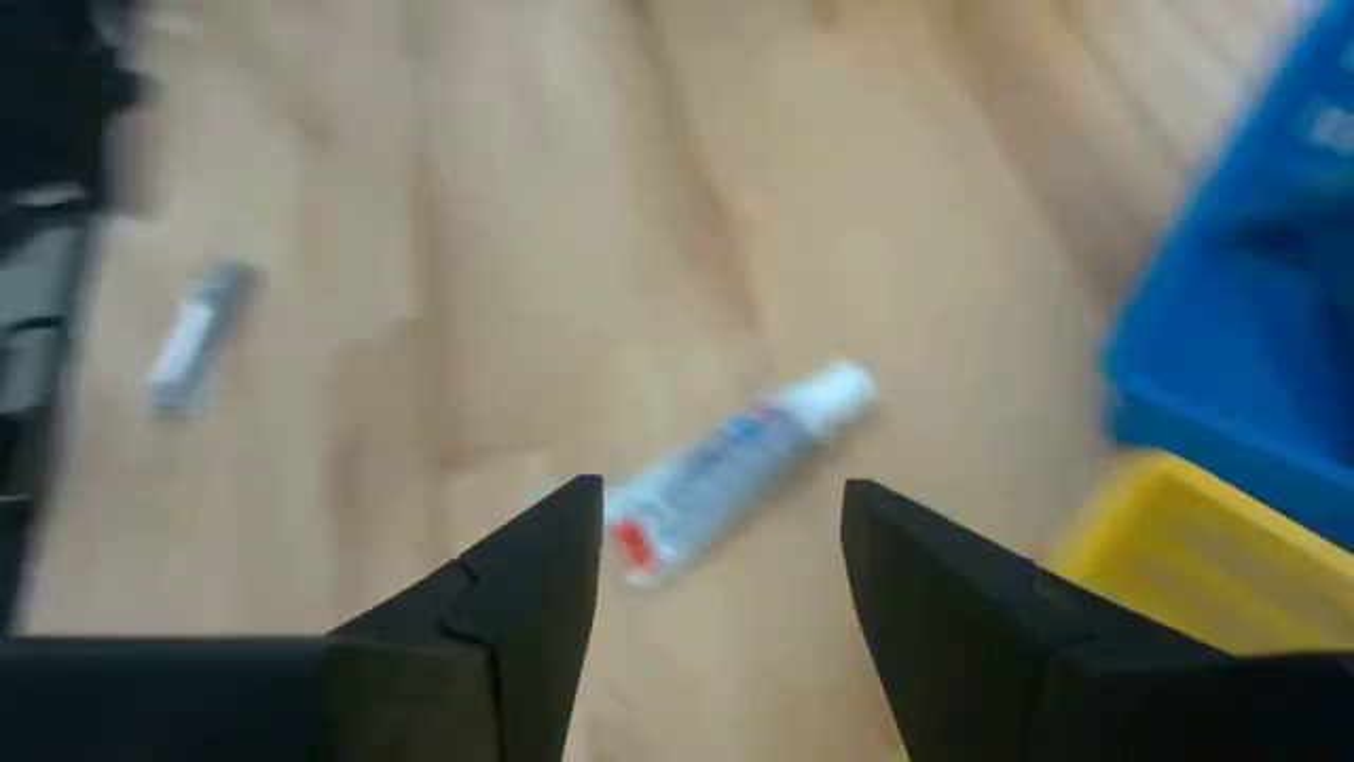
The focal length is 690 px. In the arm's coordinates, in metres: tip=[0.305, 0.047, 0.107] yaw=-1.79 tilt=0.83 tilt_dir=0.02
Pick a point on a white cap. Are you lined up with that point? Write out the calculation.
White cap: pixel (834, 394)
Going straight down, the gripper lands at: (803, 602)
Gap right in the image ~ 0.016 m
Gap up in the image ~ 0.063 m
Image right, in the arm's axes = (cos(yaw), sin(yaw)) = (cos(-1.79), sin(-1.79)) = (-0.217, -0.976)
Image up, in the arm's axes = (-sin(yaw), cos(yaw)) = (0.976, -0.217)
Move = gap right * image right + gap up * image up = 0.016 * (-0.217, -0.976) + 0.063 * (0.976, -0.217) = (0.058, -0.029) m
New position = tip + move = (0.305, 0.047) + (0.058, -0.029) = (0.363, 0.018) m
Length of the move = sqrt(0.058**2 + (-0.029)**2) = 0.065 m
Lined up (within 0.02 m)? 0.065 >= 0.02, so no
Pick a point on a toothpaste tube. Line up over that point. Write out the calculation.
Toothpaste tube: pixel (684, 500)
Going straight down, the gripper lands at: (803, 602)
Gap right in the image ~ -0.035 m
Gap up in the image ~ 0.032 m
Image right, in the arm's axes = (cos(yaw), sin(yaw)) = (cos(-1.79), sin(-1.79)) = (-0.217, -0.976)
Image up, in the arm's axes = (-sin(yaw), cos(yaw)) = (0.976, -0.217)
Move = gap right * image right + gap up * image up = -0.035 * (-0.217, -0.976) + 0.032 * (0.976, -0.217) = (0.039, 0.027) m
New position = tip + move = (0.305, 0.047) + (0.039, 0.027) = (0.344, 0.074) m
Length of the move = sqrt(0.039**2 + 0.027**2) = 0.047 m
Lined up before the move (within 0.02 m)? 0.047 >= 0.02, so no
